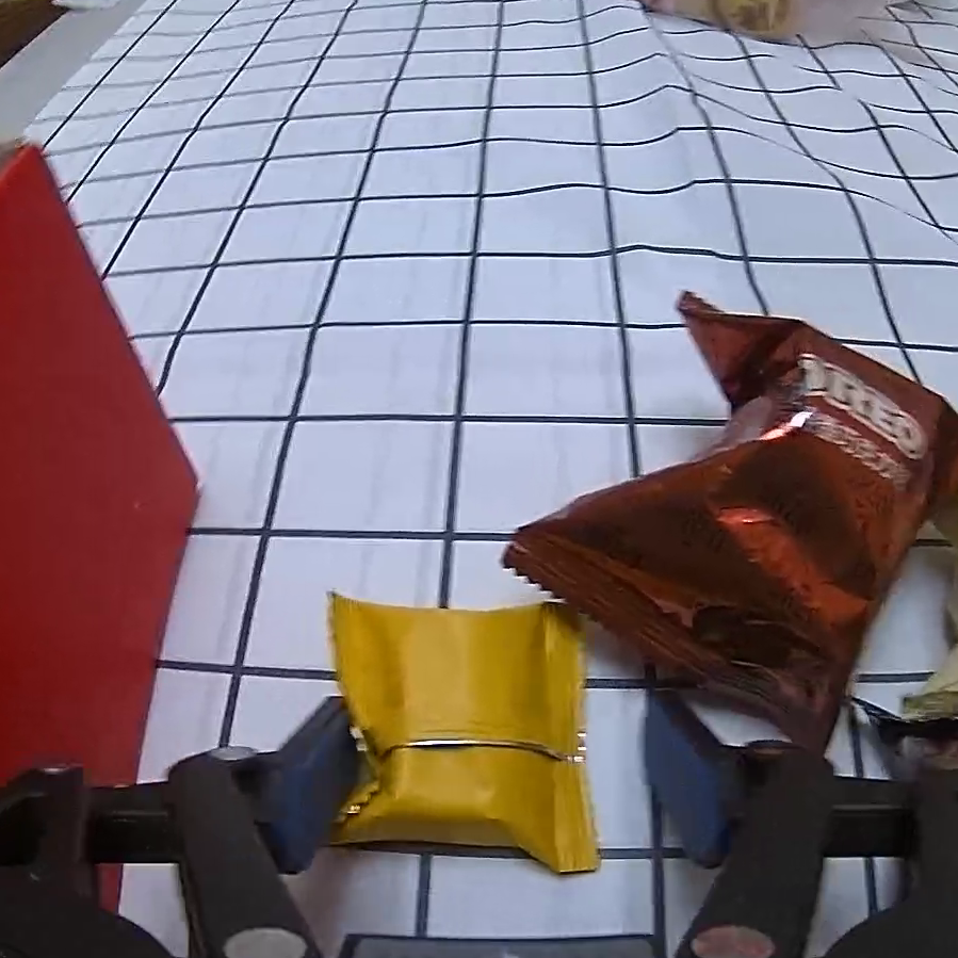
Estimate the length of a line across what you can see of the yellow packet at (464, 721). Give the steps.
True size ≈ 4.6 cm
Opposite edges: (463, 611), (466, 844)
Size in pixels = √((466 − 463)² + (844 − 611)²) = 233 px
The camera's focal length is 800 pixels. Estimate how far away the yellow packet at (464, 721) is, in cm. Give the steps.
Distance from the camera = focal length × true size / size in pixels = 800 × 4.6 / 233 = 15.8 cm
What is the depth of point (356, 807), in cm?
13.8
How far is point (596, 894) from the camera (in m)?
0.146
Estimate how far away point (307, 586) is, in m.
0.188
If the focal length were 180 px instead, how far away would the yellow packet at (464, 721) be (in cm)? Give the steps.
Distance from the camera = focal length × true size / size in pixels = 180 × 4.6 / 233 = 3.6 cm
